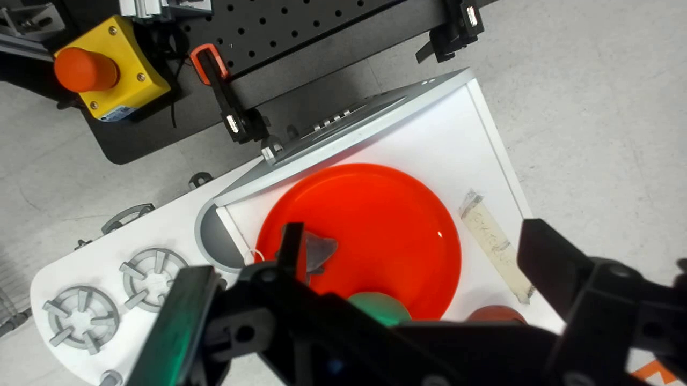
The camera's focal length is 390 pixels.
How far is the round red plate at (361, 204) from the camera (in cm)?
34.8
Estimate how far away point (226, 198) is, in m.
0.331
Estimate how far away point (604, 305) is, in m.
0.093
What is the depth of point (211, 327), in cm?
9.7
